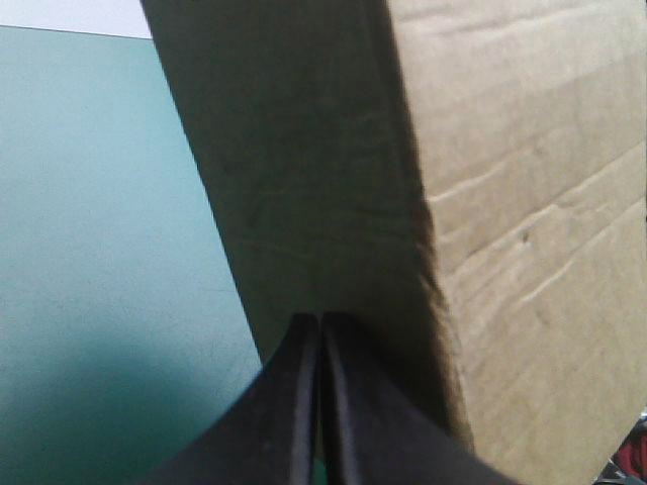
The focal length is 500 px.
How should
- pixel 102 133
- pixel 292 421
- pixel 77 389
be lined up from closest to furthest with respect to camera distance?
pixel 292 421 → pixel 77 389 → pixel 102 133

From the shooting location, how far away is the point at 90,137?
513 mm

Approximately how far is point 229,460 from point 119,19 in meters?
0.74

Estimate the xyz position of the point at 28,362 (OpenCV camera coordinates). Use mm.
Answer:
(-203, 101, 353)

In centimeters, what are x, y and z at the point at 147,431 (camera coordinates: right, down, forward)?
(-12.8, 15.9, 37.4)

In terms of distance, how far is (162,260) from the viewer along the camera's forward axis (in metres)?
0.48

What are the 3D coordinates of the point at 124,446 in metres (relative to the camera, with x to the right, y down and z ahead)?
(-0.138, 0.162, 0.358)

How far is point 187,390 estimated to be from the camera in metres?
0.41

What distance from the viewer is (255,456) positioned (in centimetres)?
6.4

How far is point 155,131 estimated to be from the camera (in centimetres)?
58.0

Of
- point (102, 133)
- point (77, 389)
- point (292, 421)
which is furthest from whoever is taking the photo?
point (102, 133)

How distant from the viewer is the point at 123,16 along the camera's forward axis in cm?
69.3

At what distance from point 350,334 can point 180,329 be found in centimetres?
37.1

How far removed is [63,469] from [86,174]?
26.3cm

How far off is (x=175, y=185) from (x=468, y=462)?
0.52 metres

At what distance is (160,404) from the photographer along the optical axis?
0.39m

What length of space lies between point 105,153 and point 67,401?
25.6 cm

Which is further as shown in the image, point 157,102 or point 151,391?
point 157,102

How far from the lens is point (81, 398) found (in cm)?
36.0

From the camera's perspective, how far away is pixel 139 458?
36.0 cm

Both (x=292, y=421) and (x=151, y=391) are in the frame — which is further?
(x=151, y=391)

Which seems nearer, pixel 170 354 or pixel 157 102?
pixel 170 354

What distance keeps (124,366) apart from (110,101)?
12.23 inches
